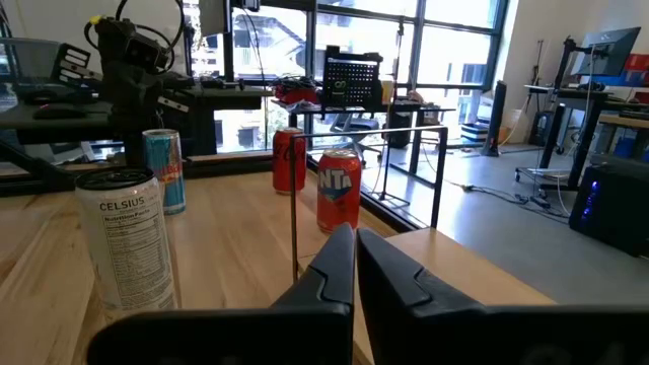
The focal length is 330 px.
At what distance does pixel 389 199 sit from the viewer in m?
2.988

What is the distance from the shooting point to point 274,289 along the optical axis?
0.379 m

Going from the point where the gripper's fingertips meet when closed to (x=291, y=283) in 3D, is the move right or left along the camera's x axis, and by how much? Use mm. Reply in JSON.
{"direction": "left", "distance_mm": 57}

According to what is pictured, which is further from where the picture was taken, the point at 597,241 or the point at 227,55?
the point at 597,241

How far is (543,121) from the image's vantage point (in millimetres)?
4971

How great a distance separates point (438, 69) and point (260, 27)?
2574mm

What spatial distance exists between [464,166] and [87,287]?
4148mm

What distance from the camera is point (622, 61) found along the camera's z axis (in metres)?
2.887

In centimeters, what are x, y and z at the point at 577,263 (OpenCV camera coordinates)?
(156.4, 50.5, 206.7)

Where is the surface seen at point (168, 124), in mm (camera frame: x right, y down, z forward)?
(-271, -99, 549)

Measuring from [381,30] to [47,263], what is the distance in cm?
429.6

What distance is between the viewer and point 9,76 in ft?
7.991

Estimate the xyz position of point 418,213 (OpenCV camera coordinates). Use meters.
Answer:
(0.723, 0.247, 2.716)

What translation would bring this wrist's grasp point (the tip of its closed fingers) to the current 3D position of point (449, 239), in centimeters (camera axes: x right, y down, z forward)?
(14.0, 5.3, 30.6)

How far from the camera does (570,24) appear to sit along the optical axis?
4697 mm

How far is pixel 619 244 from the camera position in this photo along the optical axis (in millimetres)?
2294

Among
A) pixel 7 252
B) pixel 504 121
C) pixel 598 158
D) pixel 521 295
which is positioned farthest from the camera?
pixel 504 121

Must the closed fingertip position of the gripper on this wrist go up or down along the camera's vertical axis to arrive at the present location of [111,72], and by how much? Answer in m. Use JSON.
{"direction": "up", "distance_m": 0.174}

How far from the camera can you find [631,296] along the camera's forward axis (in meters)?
1.762

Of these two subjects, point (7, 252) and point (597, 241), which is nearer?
point (7, 252)

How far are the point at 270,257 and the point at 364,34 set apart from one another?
13.362 feet

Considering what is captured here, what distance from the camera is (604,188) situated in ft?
7.765

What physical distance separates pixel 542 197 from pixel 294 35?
119.71 inches

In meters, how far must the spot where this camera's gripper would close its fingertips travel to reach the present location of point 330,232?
0.401

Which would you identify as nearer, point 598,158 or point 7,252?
point 7,252

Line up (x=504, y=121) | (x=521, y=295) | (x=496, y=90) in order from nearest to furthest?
(x=521, y=295) < (x=496, y=90) < (x=504, y=121)

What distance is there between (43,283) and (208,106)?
2.719 ft
